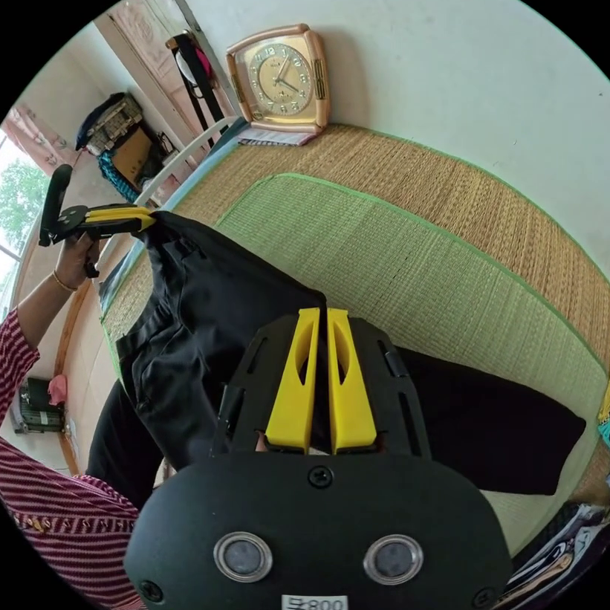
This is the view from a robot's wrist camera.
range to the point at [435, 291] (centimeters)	33
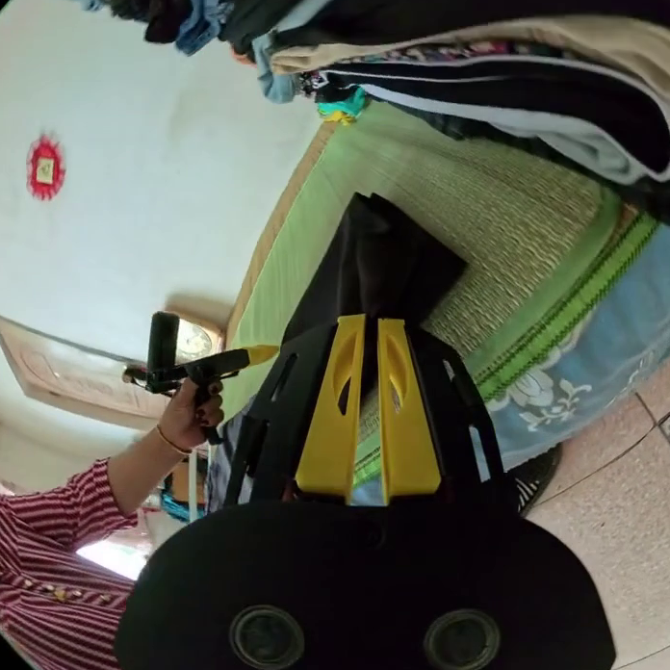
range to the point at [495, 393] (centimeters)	16
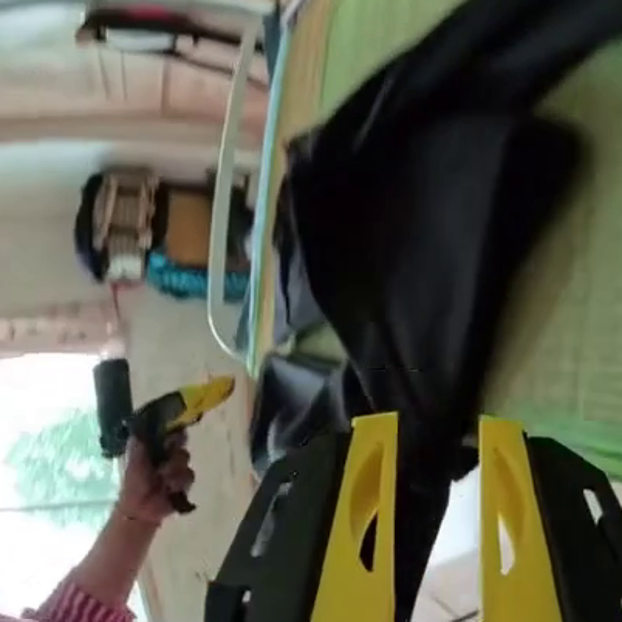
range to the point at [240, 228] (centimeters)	253
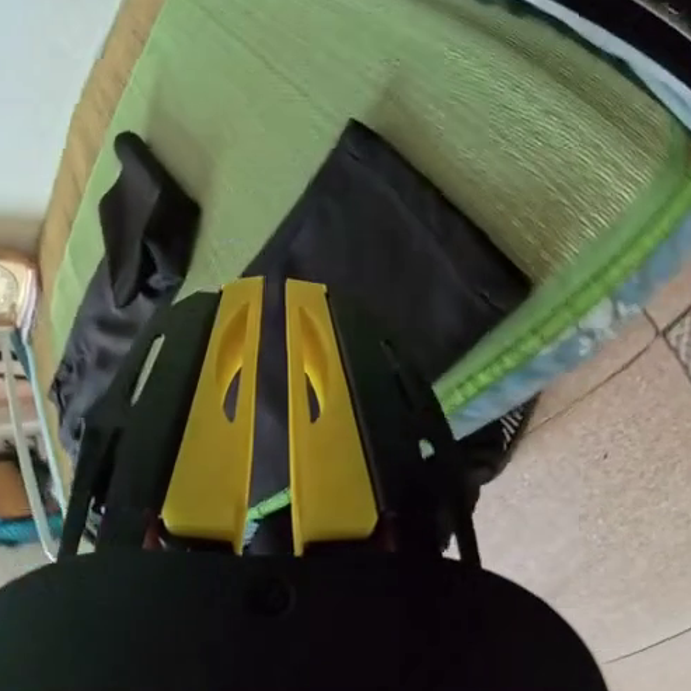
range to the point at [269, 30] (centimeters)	36
